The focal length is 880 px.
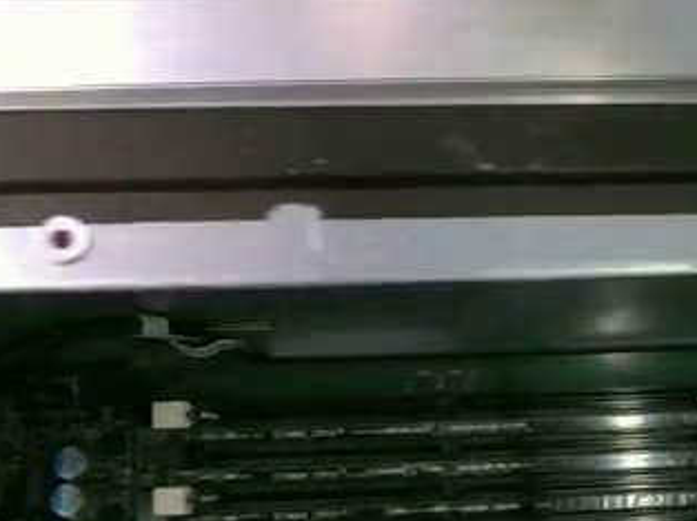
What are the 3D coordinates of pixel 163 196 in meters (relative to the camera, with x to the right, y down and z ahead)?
(-0.019, -0.006, 0.088)

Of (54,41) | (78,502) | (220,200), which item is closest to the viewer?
(220,200)

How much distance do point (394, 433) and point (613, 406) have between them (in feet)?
0.19

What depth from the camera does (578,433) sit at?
232 mm

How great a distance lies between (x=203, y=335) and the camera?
211 millimetres

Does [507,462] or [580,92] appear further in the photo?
[580,92]

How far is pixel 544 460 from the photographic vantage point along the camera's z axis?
0.23 meters

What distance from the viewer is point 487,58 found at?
28.0 cm

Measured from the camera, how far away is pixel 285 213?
0.291 feet

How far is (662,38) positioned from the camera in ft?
0.94

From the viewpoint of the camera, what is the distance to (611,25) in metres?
0.28

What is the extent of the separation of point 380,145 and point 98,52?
20.9 centimetres

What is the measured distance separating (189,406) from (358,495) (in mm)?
49

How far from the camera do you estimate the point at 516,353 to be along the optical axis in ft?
0.77

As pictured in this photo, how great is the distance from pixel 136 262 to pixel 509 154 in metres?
0.04

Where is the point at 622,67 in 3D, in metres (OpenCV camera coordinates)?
(0.088, -0.062, 0.282)

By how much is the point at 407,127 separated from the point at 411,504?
0.16m

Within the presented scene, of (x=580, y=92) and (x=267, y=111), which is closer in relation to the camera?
(x=267, y=111)

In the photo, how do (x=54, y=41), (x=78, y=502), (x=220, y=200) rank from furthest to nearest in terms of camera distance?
1. (x=54, y=41)
2. (x=78, y=502)
3. (x=220, y=200)

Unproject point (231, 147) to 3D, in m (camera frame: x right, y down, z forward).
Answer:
(-0.012, -0.011, 0.089)

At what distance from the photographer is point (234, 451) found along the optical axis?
22.5 cm

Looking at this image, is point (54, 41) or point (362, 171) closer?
point (362, 171)

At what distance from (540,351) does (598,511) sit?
43mm
